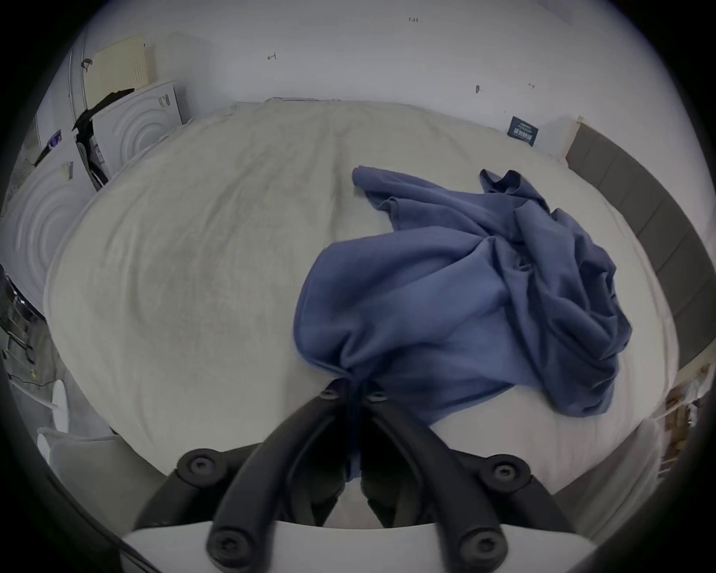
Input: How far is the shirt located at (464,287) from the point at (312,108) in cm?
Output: 71.6 cm
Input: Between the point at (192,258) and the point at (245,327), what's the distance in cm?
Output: 10.0 cm
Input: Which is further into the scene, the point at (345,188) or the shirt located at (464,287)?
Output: the point at (345,188)
